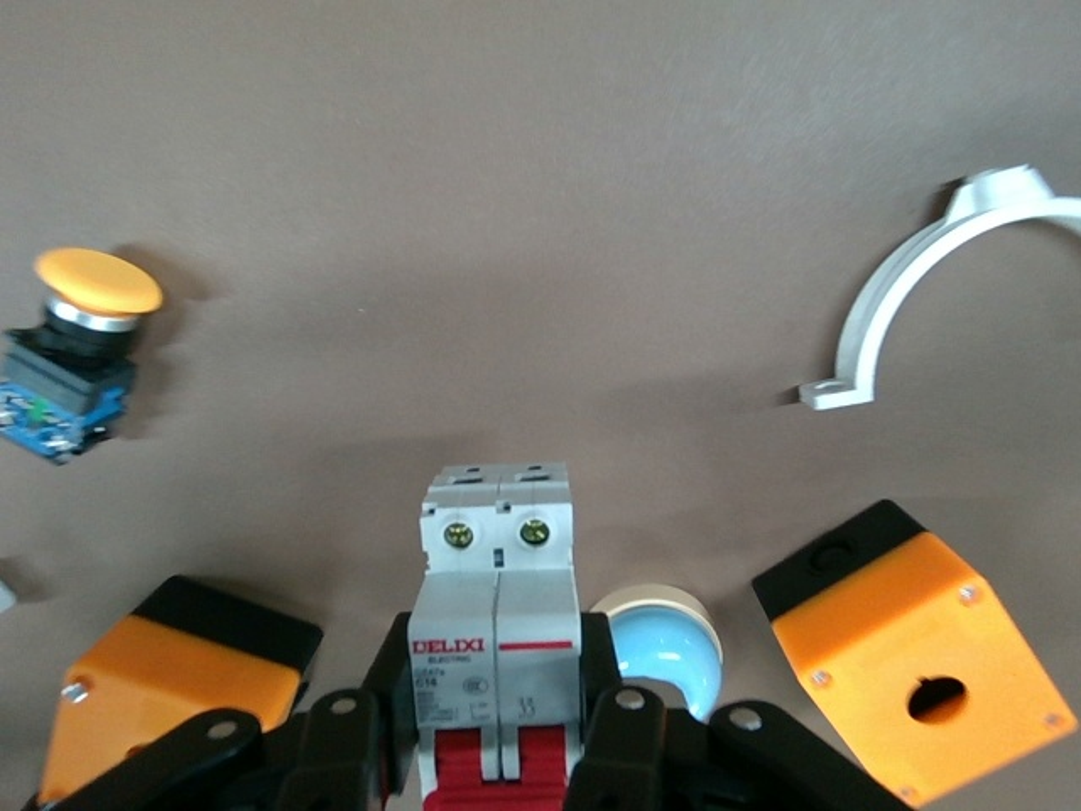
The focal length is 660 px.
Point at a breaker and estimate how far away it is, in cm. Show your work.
Position in the image: (497, 624)
Endpoints: (409, 641), (579, 628)
Size in pixels = sqrt((579 - 409)^2 + (641 - 628)^2) = 170 px
Actual size: about 3.6 cm
Distance = focal length * actual size / size in pixels = 660 * 3.6 / 170 = 14.0 cm
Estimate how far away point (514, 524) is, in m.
0.155
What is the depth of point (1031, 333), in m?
0.257
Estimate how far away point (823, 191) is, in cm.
24.4
